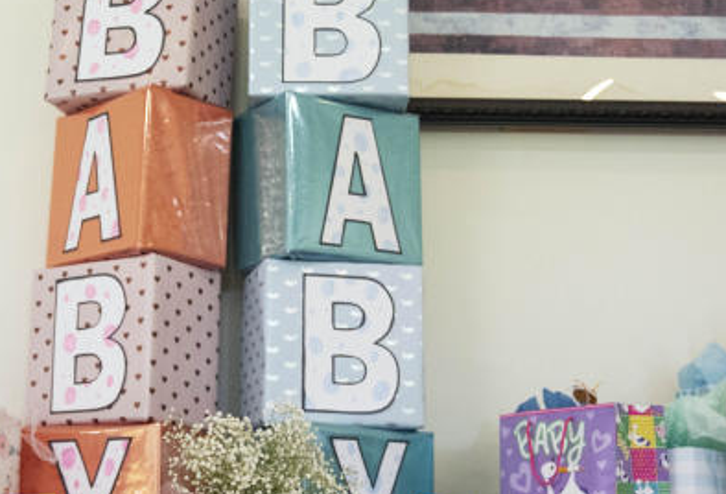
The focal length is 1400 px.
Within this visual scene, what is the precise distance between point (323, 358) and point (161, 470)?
38 cm

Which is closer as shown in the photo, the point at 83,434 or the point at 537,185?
the point at 83,434

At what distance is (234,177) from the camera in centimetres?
287

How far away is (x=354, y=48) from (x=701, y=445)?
97 cm

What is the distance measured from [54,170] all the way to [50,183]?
7.7 inches

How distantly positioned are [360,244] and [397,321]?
163 millimetres

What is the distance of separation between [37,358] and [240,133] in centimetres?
63

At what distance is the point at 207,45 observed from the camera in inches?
108

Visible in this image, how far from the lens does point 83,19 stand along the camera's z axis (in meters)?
2.73

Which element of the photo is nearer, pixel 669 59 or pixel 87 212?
pixel 87 212

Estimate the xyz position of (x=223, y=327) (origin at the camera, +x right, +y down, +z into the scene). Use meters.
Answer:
(-0.29, 0.17, 2.87)

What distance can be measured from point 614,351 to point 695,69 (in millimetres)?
644

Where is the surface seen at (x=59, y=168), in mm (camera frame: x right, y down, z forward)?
(-595, -154, 2708)

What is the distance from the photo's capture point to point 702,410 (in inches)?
98.8

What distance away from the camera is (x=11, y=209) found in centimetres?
291

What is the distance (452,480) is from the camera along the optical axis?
2920 mm

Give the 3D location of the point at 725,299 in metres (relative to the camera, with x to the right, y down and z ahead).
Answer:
(0.78, 0.12, 3.12)

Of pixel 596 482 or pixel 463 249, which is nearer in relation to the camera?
pixel 596 482

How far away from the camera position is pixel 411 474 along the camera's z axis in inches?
103

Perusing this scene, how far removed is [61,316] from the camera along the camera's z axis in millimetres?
2594

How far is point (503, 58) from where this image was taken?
3089mm
